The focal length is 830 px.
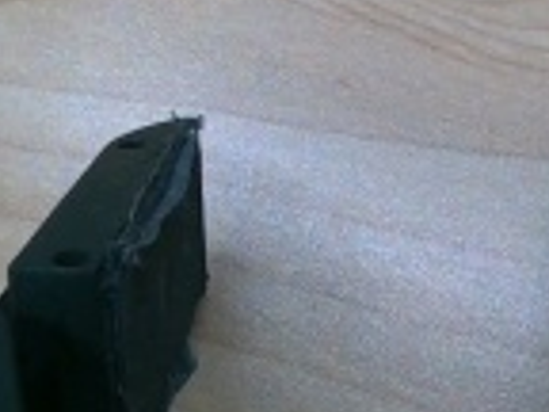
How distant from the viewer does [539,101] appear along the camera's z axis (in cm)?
11.8

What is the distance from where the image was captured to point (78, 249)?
2.70 inches

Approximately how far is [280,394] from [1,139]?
55 millimetres

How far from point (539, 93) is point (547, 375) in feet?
0.137

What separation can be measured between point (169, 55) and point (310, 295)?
0.144 feet

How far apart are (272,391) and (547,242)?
0.134 feet

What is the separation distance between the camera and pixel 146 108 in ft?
0.402

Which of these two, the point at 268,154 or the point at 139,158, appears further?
the point at 268,154

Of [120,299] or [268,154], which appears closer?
[120,299]

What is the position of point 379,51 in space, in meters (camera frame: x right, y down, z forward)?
(0.016, -0.023, 0.124)

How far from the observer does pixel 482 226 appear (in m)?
0.110

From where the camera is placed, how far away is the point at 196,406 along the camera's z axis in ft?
0.339

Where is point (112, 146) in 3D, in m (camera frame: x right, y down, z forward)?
(-0.017, -0.006, 0.090)

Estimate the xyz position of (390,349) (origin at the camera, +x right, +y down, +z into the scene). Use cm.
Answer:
(1.5, 1.8, 10.4)

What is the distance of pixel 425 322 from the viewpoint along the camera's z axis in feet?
0.346

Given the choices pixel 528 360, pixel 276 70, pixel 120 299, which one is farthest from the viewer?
pixel 276 70

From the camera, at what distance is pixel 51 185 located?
11.8 cm

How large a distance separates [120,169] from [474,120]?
5.6 cm

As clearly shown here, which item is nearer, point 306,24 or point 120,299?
point 120,299

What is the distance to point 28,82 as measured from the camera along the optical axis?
0.126 meters

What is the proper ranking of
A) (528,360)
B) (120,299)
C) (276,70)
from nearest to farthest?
(120,299) < (528,360) < (276,70)

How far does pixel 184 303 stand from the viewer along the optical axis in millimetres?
88
